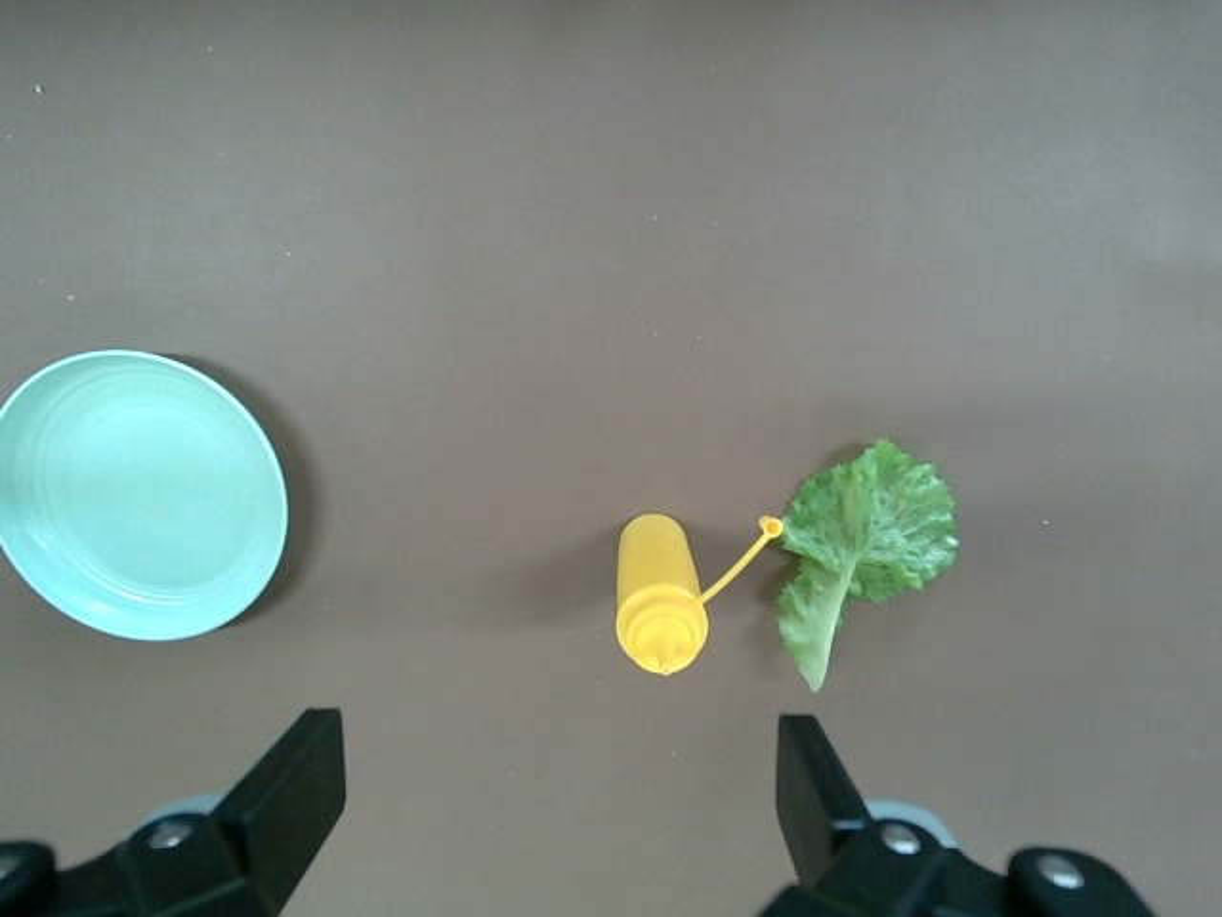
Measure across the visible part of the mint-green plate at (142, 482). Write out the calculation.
Real size: about 19.7 cm
Opposite edges: (144, 354), (144, 639)
Size in the image = 639 - 354 = 285 px
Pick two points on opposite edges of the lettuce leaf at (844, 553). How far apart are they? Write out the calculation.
Real size: about 14.6 cm
Opposite edges: (779, 617), (935, 468)
Size in the image = sqrt((935 - 779)^2 + (617 - 468)^2) = 216 px
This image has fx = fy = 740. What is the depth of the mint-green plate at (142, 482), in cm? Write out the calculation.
Distance from the camera = focal length * real size / size in the image = 740 * 19.7 / 285 = 51.2 cm
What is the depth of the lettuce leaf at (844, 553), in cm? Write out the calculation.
Distance from the camera = focal length * real size / size in the image = 740 * 14.6 / 216 = 50.0 cm
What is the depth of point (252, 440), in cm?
49.0
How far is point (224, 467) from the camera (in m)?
0.500
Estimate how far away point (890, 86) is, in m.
0.458
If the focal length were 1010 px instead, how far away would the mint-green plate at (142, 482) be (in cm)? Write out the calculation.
Distance from the camera = focal length * real size / size in the image = 1010 * 19.7 / 285 = 69.8 cm
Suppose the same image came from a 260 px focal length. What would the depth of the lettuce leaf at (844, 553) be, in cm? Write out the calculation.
Distance from the camera = focal length * real size / size in the image = 260 * 14.6 / 216 = 17.6 cm
